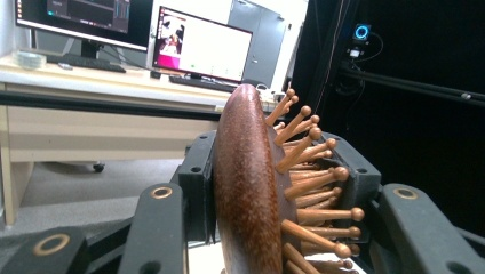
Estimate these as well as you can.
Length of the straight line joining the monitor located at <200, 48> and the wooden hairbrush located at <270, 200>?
1.7m
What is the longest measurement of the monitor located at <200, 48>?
0.6m
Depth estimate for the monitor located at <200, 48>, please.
1.6m
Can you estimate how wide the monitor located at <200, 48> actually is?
0.4m
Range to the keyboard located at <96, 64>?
1.3m
